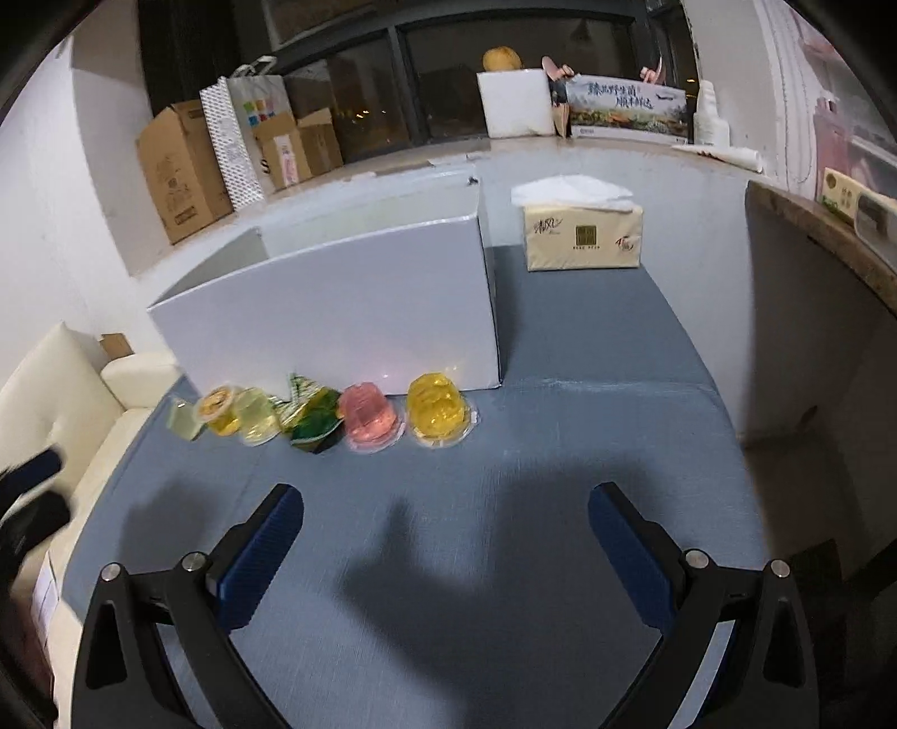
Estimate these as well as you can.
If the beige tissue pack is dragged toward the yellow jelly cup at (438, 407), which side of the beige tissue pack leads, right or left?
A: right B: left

B

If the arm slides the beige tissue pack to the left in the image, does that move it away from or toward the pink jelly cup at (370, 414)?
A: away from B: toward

B

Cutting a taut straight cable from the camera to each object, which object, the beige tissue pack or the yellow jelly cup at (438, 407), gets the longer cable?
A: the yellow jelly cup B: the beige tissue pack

B

